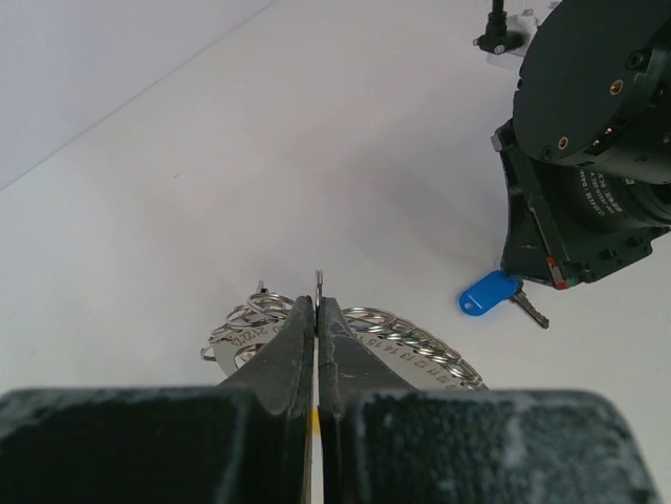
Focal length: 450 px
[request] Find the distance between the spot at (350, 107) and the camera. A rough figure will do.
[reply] 49 cm from the camera.
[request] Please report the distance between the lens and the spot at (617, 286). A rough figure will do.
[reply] Somewhere near 33 cm.
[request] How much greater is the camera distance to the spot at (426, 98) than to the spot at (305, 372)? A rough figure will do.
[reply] Roughly 39 cm.
